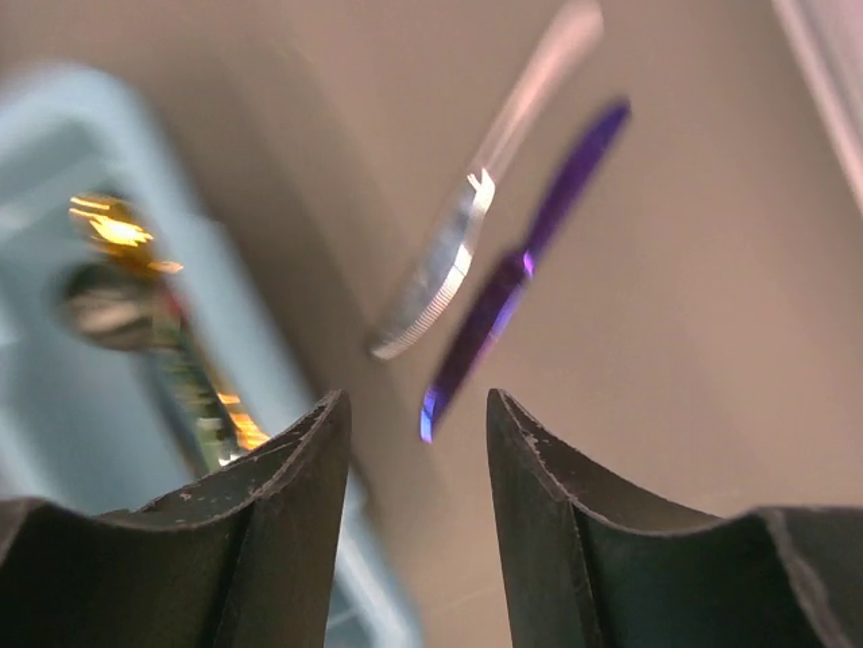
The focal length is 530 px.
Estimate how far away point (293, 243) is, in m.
0.289
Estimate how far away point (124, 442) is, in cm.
28.2
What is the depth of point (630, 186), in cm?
27.9
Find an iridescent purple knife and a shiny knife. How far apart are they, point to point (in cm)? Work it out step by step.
Iridescent purple knife: pixel (483, 324), depth ≈ 28.9 cm
Shiny knife: pixel (573, 34), depth ≈ 27.0 cm
Offset in the image plane ≈ 15.6 cm
Depth offset = 28.9 - 27.0 = 1.9 cm
Distance = sqrt(offset in the image plane^2 + depth offset^2) = sqrt(15.6^2 + 1.9^2) = 15.7 cm
